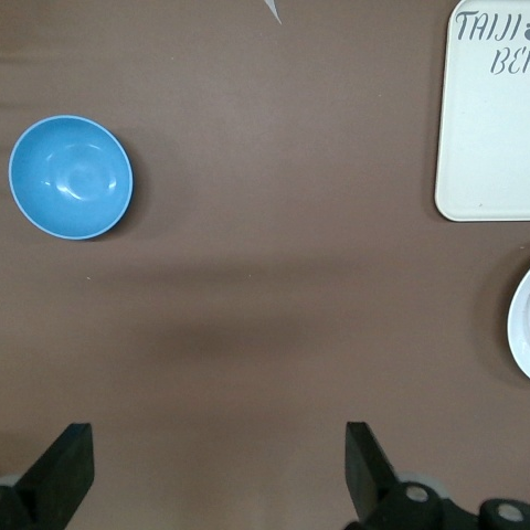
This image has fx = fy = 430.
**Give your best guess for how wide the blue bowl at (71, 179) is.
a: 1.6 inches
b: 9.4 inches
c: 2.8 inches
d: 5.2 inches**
d

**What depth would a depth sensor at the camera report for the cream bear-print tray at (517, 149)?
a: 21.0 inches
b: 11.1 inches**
a

